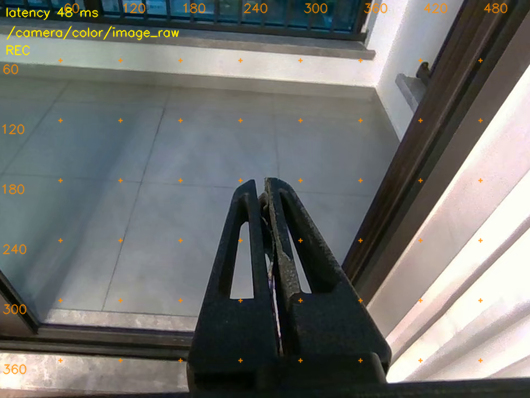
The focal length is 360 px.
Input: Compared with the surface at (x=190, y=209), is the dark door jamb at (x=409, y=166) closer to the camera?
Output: yes
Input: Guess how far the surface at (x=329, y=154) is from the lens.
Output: 1.71 m
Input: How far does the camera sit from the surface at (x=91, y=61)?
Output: 1.88 m
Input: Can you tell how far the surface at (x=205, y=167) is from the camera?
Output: 1.56 m
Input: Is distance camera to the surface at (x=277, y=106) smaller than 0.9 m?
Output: no
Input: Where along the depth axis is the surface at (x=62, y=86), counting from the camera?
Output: 1.85 m
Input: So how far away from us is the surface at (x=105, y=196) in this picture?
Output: 1.38 m
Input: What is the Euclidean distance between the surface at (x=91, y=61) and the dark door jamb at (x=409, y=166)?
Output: 1.91 m
